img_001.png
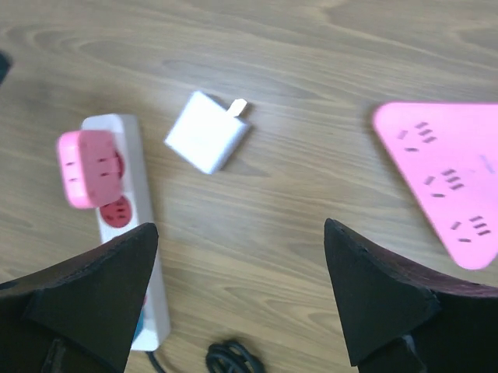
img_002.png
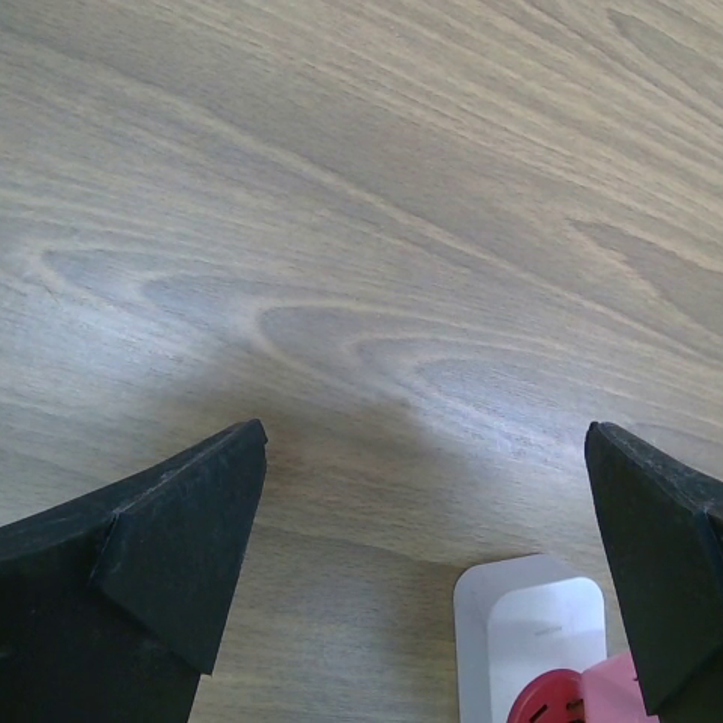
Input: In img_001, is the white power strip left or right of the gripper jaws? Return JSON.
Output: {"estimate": "left"}
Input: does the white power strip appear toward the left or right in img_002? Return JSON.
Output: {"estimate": "right"}
